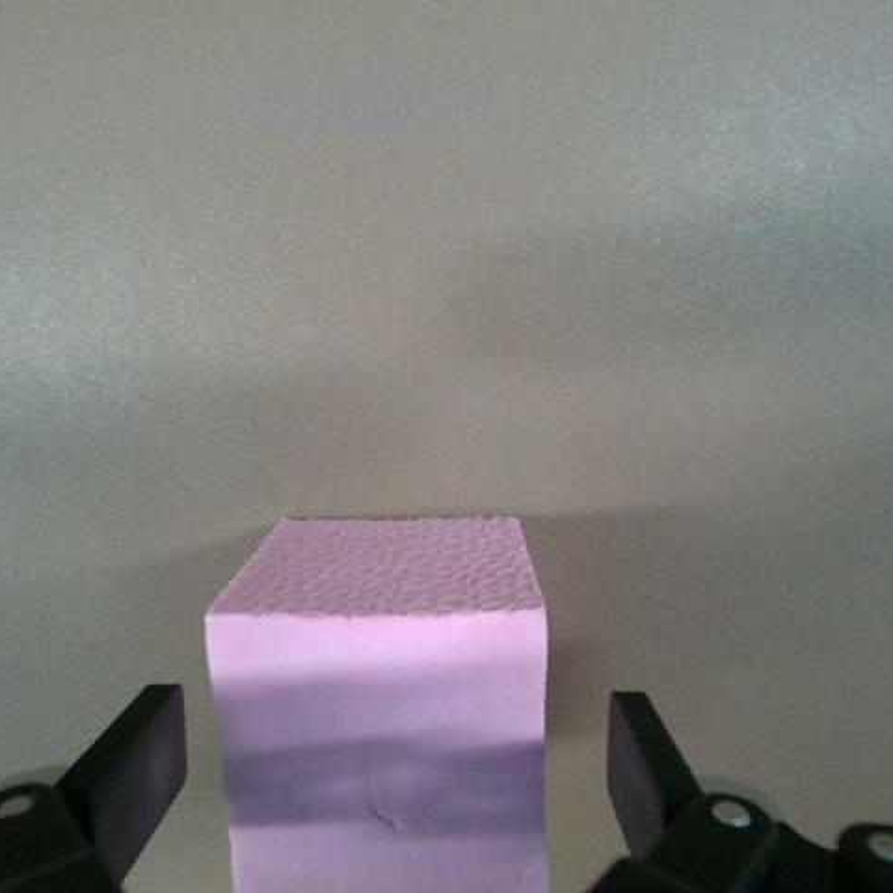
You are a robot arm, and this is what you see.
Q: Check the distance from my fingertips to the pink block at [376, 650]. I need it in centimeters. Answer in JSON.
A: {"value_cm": 5.1}
